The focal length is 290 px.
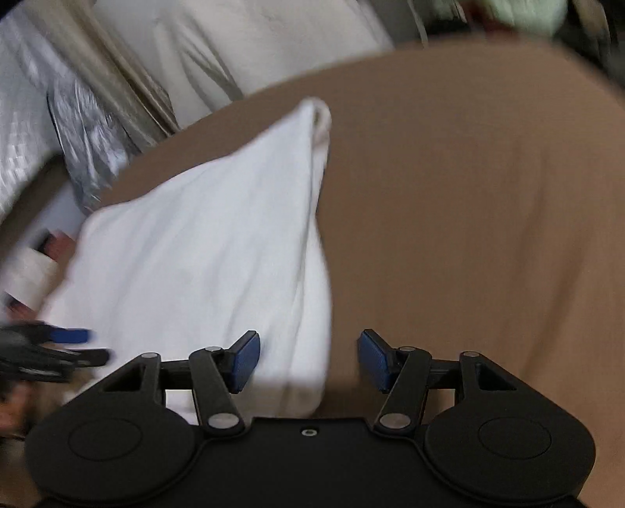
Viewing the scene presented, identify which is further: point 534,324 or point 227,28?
point 227,28

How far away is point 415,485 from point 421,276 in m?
0.13

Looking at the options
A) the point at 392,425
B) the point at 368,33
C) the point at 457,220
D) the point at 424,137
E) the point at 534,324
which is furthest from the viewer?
the point at 368,33

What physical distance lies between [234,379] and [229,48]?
999mm

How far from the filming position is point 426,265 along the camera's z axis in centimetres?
15.8

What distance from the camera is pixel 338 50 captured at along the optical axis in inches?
27.05

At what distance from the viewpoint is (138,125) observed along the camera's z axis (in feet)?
3.86

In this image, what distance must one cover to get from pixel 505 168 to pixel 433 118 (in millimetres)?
103

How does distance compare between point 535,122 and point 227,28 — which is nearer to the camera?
point 535,122

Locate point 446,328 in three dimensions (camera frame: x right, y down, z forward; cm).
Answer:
(6.9, 2.9, 13.4)

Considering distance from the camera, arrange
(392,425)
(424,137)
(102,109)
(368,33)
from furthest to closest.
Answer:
(102,109)
(368,33)
(424,137)
(392,425)

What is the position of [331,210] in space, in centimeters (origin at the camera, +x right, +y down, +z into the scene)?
(1.7, -4.8, 22.4)

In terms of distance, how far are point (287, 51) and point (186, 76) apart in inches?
19.46

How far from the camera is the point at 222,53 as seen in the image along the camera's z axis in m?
0.72

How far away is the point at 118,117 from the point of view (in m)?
1.09

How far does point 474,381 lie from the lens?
0.07 meters

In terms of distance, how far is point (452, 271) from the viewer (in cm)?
14.8

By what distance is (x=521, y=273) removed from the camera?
0.12m

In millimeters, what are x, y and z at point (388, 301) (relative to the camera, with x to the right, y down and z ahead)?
(44, 17, 160)

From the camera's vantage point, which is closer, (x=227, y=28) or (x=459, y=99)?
(x=459, y=99)

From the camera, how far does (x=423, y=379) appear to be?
2.95 inches

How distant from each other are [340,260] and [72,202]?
58.62 inches

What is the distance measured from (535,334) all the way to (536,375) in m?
0.02
